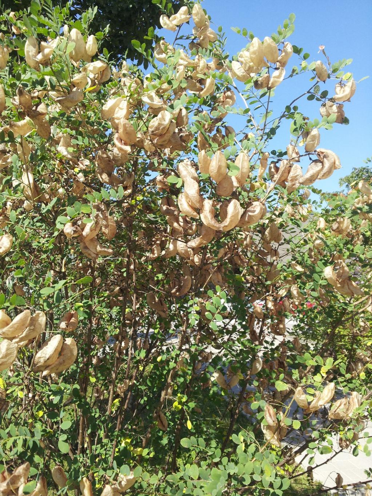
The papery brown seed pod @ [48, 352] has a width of 25 mm.
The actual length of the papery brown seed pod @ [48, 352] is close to 57 mm.
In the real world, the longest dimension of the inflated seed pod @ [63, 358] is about 62 mm.
